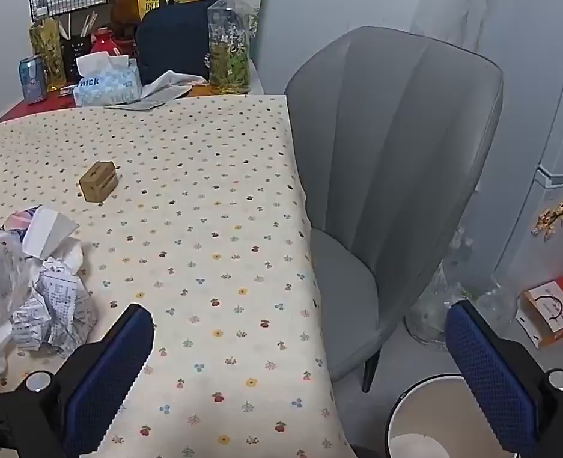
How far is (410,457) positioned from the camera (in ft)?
2.111

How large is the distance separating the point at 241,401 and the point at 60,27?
1044 millimetres

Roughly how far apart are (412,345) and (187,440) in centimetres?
104.0

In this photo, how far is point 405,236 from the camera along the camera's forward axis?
62.2 centimetres

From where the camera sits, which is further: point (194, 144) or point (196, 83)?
point (196, 83)

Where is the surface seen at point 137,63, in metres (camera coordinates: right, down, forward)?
(-0.334, -0.369, 0.735)

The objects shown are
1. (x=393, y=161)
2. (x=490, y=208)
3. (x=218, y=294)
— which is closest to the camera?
(x=218, y=294)

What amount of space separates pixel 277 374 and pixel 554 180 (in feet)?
3.203

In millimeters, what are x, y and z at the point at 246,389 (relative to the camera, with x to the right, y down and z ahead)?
(-25, 113, 242)

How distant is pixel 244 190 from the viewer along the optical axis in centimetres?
43.9

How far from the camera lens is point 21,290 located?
0.274m

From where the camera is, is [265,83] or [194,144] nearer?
[194,144]

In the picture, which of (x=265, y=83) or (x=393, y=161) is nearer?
(x=393, y=161)

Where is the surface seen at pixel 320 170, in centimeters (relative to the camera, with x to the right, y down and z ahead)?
(8.6, -12.8, 80.1)

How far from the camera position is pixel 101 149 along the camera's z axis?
1.697 ft

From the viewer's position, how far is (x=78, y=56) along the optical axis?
0.830 metres

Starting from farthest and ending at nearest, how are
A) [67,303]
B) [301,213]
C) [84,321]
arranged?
[301,213] → [84,321] → [67,303]

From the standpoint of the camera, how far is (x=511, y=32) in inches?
32.31

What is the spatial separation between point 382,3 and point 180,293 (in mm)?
1118

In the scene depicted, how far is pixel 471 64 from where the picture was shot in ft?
1.695

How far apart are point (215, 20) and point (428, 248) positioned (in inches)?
22.62

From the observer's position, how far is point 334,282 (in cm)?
72.7

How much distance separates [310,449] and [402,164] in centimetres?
54.6
